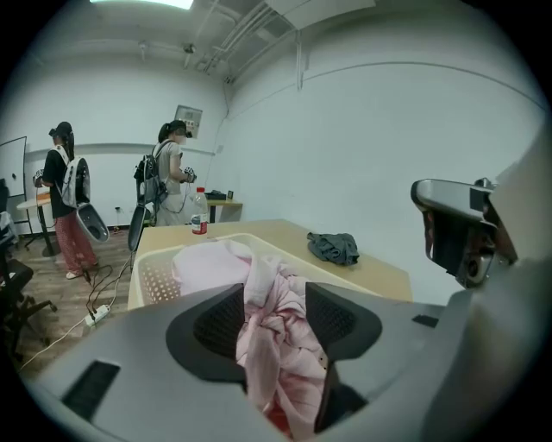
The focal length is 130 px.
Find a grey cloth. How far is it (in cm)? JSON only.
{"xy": [338, 249], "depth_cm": 50.9}
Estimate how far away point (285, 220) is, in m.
1.20
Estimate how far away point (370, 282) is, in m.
0.43
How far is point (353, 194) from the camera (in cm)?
79.0
